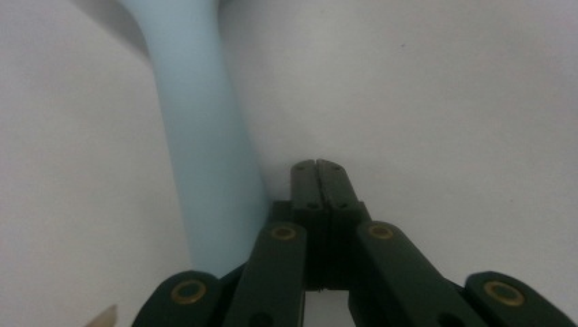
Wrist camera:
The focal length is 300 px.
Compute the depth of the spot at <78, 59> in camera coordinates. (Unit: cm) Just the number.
10.9

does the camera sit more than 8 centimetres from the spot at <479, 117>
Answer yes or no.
Yes

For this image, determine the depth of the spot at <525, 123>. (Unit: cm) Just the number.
11.0

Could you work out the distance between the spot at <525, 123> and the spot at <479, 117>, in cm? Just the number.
1.8

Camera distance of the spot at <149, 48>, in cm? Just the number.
10.5

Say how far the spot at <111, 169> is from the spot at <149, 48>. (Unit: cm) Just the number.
4.7

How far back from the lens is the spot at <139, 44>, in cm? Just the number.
10.8

